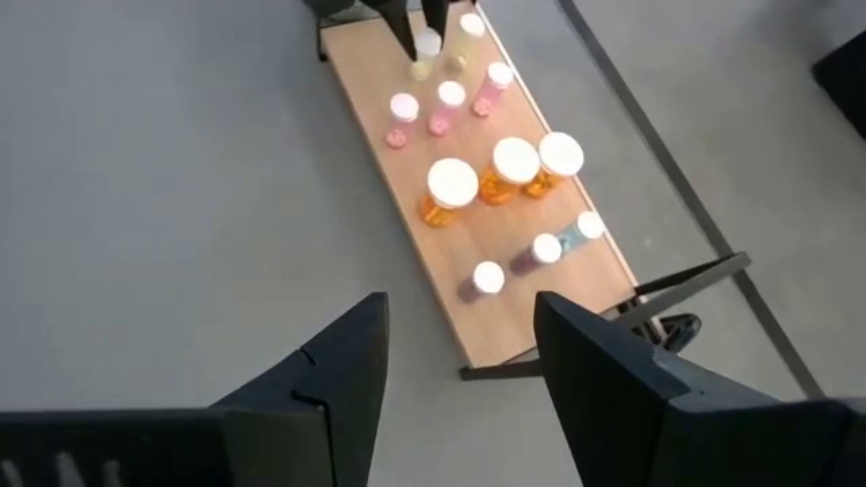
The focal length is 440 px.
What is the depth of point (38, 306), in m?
0.378
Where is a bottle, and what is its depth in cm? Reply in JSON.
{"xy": [501, 75], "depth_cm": 43.0}
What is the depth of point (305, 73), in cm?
50.8
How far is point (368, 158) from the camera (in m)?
0.492
